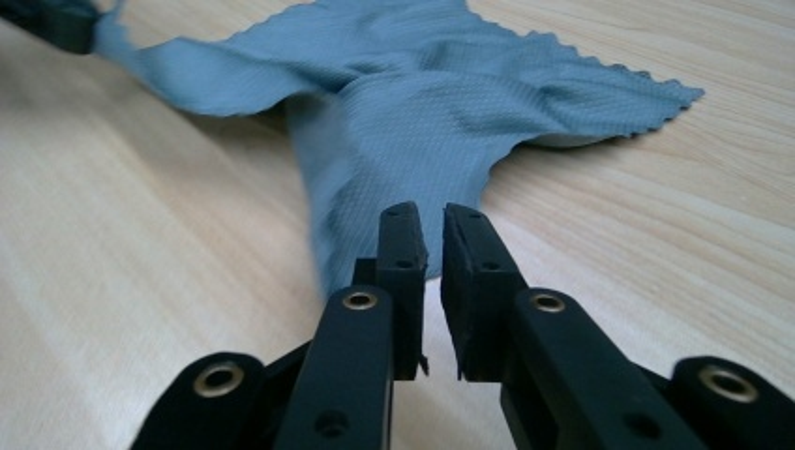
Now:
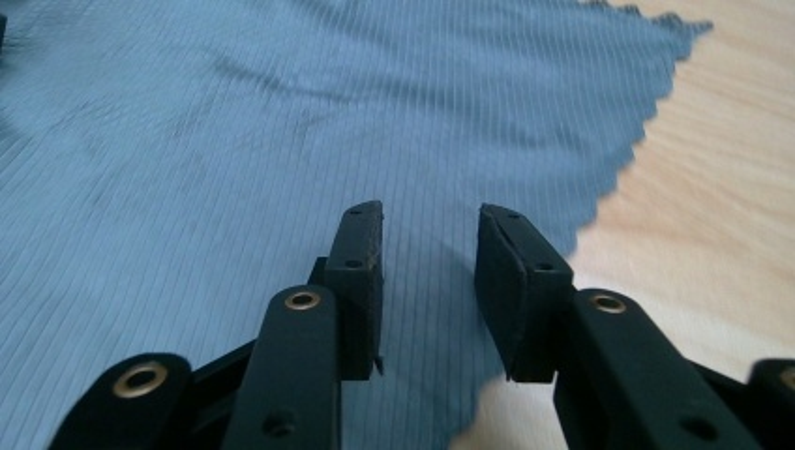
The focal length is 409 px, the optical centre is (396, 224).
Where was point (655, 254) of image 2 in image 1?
[657, 161]
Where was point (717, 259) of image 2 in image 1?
[699, 166]
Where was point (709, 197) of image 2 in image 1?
[699, 135]
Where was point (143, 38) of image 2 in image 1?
[334, 36]
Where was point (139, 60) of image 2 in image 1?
[334, 47]
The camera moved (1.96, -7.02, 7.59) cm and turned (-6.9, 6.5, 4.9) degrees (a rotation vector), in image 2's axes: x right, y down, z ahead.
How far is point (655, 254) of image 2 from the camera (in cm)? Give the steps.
In image 1: (657, 161)
Lens distortion: small
Without the rotation = (657, 161) rotated by (6.9, -6.5, -4.9) degrees = (594, 95)
Shift in y = 95 - 254 = -159 px
Pixels from centre = 95 - 224 = -129 px
Depth = (focal length * move down - pixels from centre * move ahead) / shift = (409 * (-7.02) - (-129) * 7.59) / (-159) = (-2871.18 - (-979.11)) / (-159) = -1892.07 / (-159) = 11.9 cm
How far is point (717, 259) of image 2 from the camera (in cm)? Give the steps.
In image 1: (699, 166)
Lens distortion: small
Without the rotation = (699, 166) rotated by (6.9, -6.5, -4.9) degrees = (632, 98)
Shift in y = 98 - 259 = -161 px
Pixels from centre = 98 - 224 = -126 px
Depth = (focal length * move down - pixels from centre * move ahead) / shift = (409 * (-7.02) - (-126) * 7.59) / (-161) = (-2871.18 - (-956.34)) / (-161) = -1914.84 / (-161) = 11.9 cm
